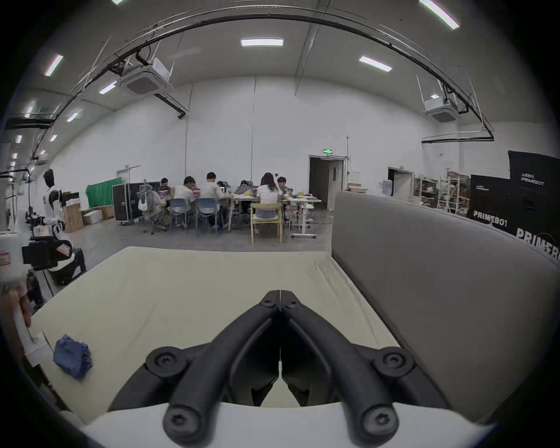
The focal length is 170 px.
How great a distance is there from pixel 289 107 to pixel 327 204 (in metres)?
4.51

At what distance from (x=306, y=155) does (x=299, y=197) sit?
10.696 feet

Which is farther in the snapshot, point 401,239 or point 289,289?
point 289,289

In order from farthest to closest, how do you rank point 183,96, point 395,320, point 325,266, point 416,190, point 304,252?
point 416,190 > point 183,96 > point 304,252 > point 325,266 > point 395,320

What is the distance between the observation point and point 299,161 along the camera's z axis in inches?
226.32

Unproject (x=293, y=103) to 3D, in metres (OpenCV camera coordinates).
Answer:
(0.513, -4.527, 5.161)

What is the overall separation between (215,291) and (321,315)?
1.781 ft

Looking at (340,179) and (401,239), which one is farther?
(340,179)

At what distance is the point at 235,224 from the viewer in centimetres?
422.2

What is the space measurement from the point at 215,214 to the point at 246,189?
142.2 cm

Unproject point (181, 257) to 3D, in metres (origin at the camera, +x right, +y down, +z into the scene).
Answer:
(-0.774, 0.263, 1.149)

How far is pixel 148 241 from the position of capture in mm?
2700

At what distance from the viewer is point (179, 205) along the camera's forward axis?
10.390 ft

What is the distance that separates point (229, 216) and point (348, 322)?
332.4 centimetres

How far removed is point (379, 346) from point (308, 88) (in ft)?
24.30

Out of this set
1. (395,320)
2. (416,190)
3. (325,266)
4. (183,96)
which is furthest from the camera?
(416,190)

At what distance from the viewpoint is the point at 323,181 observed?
6.92m

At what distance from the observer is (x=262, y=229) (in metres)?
3.85

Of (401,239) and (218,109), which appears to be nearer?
(401,239)

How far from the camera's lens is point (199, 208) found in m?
3.03

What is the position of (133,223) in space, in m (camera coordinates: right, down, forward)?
(-4.804, -0.026, 4.044)

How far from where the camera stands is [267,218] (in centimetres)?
293.8

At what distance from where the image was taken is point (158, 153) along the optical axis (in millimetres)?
5127
